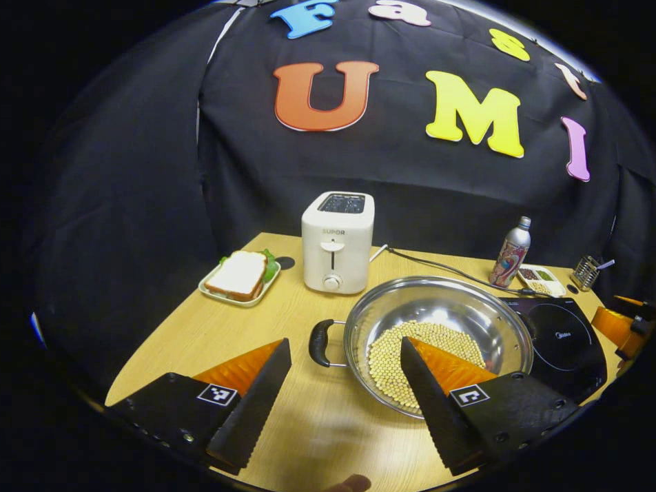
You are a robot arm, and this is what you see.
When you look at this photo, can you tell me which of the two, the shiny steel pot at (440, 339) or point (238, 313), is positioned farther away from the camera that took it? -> point (238, 313)
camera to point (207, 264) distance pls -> ~66.7 cm
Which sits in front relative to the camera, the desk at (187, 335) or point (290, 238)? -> the desk at (187, 335)
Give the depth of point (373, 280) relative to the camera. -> ~43.0 cm
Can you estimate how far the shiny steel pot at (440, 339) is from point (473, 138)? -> ~61.6 cm
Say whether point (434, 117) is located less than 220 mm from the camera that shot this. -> no
